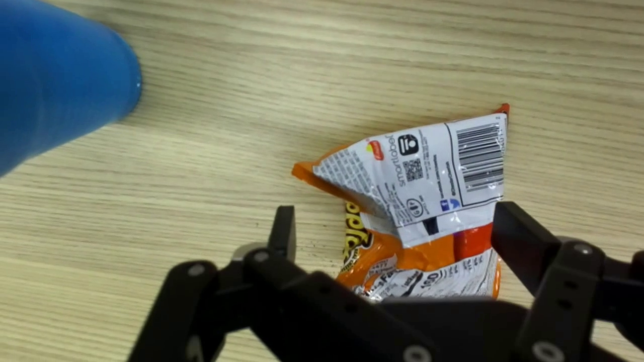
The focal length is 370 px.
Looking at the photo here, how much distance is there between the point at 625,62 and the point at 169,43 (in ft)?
0.833

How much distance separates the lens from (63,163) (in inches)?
9.41

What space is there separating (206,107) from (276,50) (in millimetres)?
55

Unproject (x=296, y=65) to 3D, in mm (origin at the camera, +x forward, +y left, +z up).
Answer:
(213, 17, 67)

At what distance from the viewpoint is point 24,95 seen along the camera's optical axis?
0.125 metres

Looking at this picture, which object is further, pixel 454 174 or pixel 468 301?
pixel 454 174

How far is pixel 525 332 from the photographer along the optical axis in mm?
76

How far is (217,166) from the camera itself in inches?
9.15

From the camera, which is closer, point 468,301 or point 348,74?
point 468,301

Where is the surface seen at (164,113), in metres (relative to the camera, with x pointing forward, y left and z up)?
(0.226, 0.098, 0.041)

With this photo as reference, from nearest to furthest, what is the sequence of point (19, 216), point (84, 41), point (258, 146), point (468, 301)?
point (468, 301), point (84, 41), point (258, 146), point (19, 216)

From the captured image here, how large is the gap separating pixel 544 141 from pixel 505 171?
2.7 cm

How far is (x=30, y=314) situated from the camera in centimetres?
27.4

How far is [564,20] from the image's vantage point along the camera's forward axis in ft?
0.644

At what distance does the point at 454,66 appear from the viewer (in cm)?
20.7

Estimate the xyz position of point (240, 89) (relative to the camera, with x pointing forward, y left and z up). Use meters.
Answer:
(0.219, 0.050, 0.055)

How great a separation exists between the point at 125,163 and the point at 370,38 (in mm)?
170

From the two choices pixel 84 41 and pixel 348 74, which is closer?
pixel 84 41

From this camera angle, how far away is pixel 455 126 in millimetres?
183

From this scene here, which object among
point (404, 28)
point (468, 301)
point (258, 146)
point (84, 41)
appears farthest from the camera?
point (258, 146)

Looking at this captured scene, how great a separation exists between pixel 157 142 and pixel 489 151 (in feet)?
0.633

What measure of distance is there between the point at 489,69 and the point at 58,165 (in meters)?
0.272

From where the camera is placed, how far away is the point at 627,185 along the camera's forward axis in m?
0.218
